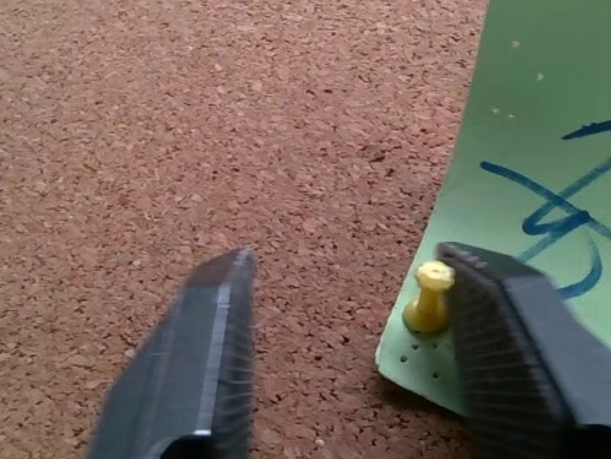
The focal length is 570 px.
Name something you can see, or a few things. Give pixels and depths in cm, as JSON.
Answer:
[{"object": "tiny yellow pushpin", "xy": [432, 299], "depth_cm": 9.4}, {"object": "green note", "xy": [605, 209], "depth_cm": 10.4}]

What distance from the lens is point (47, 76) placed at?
148 mm

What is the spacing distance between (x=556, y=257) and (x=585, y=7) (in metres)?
0.045

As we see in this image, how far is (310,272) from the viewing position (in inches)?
4.24

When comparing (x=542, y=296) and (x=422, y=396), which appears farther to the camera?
(x=422, y=396)

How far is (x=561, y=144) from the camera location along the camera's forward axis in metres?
0.107

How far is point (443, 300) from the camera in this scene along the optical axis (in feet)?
0.303

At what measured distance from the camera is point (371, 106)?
0.133m

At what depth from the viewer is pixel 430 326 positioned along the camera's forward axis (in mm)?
97

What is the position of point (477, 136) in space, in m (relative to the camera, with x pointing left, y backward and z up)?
(-0.034, -0.113, 0.018)

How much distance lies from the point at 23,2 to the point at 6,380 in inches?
4.90

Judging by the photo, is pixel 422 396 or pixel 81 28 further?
pixel 81 28

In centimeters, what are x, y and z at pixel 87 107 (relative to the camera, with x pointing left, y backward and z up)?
(5.4, -14.0, 3.0)

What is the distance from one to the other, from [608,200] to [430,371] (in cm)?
4.6

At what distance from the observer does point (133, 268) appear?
0.364 feet

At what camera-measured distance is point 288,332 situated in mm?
101

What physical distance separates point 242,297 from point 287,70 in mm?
80

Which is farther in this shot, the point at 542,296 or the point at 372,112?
the point at 372,112
